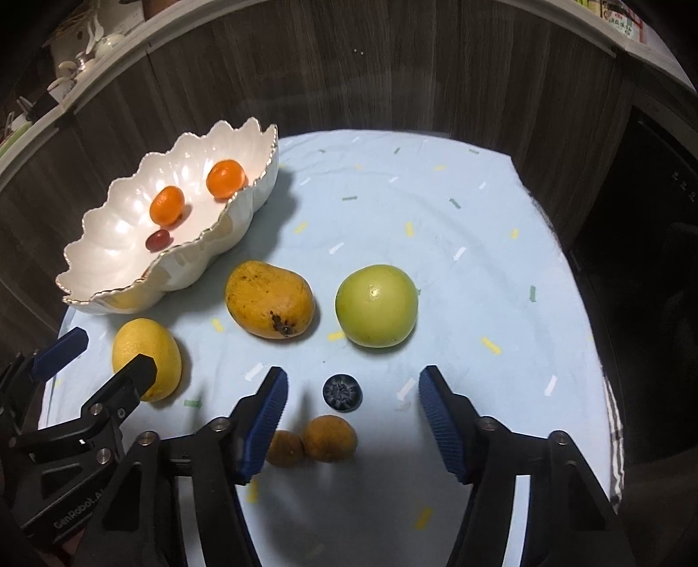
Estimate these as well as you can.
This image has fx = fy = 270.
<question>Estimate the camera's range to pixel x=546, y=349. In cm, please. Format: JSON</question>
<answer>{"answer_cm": 14}</answer>
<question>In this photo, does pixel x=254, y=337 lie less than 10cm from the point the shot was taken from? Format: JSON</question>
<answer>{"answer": false}</answer>
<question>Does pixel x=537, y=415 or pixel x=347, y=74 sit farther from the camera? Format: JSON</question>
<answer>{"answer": "pixel x=347, y=74"}</answer>
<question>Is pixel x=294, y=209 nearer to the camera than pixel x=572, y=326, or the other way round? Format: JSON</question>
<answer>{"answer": "pixel x=572, y=326"}</answer>
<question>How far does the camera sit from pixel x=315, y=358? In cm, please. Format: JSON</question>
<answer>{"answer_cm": 16}</answer>
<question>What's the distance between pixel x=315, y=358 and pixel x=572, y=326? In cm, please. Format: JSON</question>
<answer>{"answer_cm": 18}</answer>
